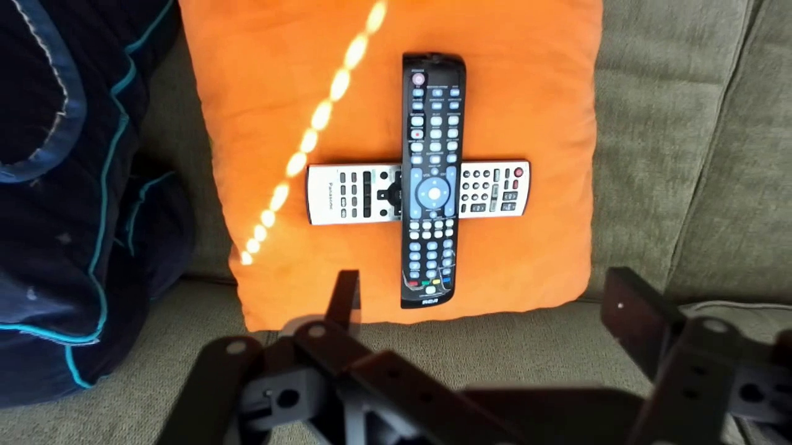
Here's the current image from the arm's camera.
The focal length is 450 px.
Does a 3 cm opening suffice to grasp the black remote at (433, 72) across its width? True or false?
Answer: False
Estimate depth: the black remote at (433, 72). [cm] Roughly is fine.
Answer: About 31 cm
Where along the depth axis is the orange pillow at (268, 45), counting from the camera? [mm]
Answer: About 356 mm
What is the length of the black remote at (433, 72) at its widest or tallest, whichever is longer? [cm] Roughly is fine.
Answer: About 20 cm
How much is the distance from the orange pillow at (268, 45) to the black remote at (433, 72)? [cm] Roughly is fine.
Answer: About 14 cm
